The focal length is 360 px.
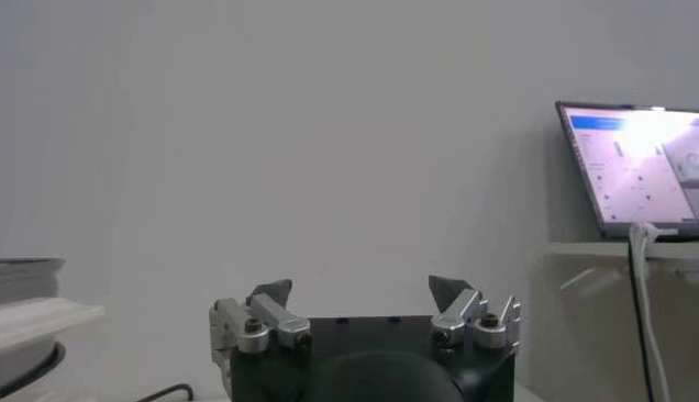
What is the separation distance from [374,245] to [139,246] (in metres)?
0.363

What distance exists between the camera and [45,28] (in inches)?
21.40

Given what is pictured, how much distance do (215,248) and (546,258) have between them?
566mm

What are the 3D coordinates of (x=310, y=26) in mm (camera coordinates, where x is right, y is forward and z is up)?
(-67, 625, 299)

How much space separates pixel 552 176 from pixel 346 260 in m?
0.413

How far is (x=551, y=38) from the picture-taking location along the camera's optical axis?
70.4cm

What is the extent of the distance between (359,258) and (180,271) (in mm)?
279

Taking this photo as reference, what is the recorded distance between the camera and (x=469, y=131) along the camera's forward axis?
651 mm

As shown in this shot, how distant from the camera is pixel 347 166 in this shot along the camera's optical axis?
1.996 feet

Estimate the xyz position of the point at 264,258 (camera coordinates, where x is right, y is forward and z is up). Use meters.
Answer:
(-0.134, 0.571, -0.091)

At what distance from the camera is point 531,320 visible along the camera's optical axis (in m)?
0.621

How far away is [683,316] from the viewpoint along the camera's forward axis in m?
0.500

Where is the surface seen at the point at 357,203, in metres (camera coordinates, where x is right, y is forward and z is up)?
(0.014, 0.603, -0.005)

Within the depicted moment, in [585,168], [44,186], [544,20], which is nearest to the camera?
[44,186]

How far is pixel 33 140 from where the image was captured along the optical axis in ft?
1.734

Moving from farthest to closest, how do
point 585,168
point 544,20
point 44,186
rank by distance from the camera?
point 544,20, point 585,168, point 44,186

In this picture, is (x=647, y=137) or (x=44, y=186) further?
(x=647, y=137)

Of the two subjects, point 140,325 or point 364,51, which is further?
point 364,51

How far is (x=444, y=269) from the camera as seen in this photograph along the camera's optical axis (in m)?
0.611

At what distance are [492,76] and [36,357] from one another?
2.384 feet

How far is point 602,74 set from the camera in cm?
71.3

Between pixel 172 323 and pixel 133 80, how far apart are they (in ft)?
1.239

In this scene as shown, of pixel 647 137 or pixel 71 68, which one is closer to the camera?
pixel 71 68
